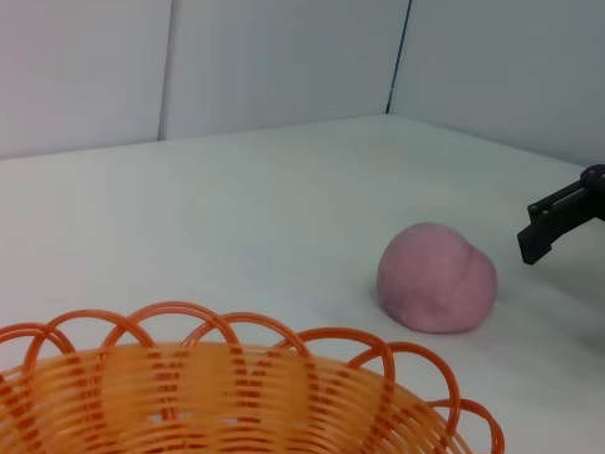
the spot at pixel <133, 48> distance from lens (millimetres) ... 648
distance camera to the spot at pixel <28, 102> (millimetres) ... 588
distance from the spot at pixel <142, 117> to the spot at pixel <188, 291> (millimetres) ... 286
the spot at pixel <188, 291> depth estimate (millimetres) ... 444
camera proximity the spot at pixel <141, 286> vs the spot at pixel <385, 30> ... spot at pixel <141, 286>
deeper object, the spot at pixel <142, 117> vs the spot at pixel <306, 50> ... spot at pixel <306, 50>
